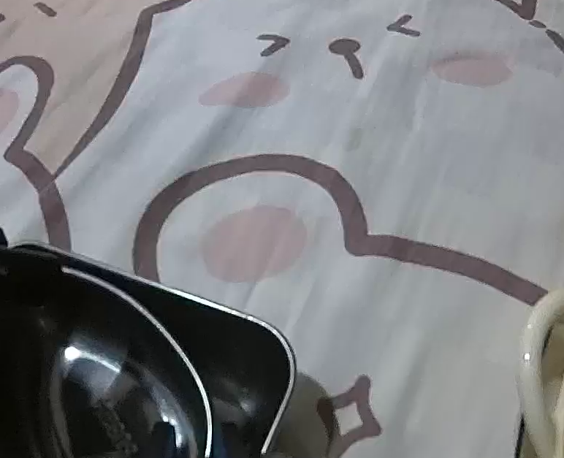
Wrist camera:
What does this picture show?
A glossy black object with silvery edges and part of a cream-coloured curved object lie on a pale cloth printed with cartoon animals.
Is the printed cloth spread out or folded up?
It is spread out.
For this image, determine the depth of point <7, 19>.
approximately 379 mm
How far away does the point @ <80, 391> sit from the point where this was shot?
approximately 170 mm
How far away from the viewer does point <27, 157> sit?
approximately 293 mm
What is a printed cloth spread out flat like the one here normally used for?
It is normally used to cover a surface such as a bed or a table.
